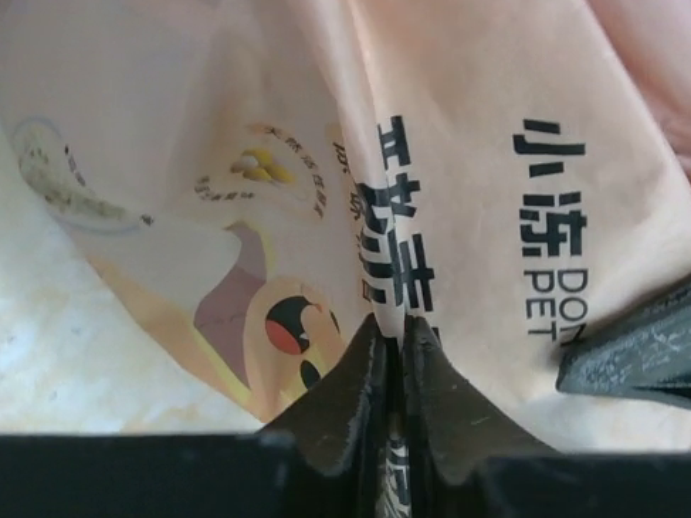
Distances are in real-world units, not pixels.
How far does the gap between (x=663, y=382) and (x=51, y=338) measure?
0.22 metres

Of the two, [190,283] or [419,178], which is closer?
[419,178]

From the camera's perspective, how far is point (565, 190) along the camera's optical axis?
122mm

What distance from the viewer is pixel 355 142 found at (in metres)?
0.12

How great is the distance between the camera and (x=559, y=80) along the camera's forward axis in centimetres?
11.2

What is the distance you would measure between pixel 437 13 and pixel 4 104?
157 millimetres

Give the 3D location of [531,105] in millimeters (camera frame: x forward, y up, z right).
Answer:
(116, 30, 36)

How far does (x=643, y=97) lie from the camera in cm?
11.6

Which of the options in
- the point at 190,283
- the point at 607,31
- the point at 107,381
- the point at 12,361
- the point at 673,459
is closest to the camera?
the point at 673,459

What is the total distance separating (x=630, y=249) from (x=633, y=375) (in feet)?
0.12

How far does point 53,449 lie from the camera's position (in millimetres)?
35

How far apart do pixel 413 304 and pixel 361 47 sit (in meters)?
0.06

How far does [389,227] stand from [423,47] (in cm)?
3.7

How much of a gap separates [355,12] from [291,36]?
0.044 feet

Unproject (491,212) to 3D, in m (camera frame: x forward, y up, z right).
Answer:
(0.128, 0.010, 0.031)

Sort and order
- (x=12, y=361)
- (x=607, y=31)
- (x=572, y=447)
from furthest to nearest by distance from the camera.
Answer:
(x=12, y=361)
(x=572, y=447)
(x=607, y=31)

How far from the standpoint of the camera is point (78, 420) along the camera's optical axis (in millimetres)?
262

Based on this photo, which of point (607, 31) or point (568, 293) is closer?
point (607, 31)

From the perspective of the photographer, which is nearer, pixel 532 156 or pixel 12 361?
pixel 532 156

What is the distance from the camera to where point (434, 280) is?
0.457ft

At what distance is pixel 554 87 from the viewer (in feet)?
0.37

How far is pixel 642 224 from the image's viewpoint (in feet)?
0.40

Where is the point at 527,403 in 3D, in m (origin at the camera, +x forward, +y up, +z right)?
(0.151, -0.036, 0.046)
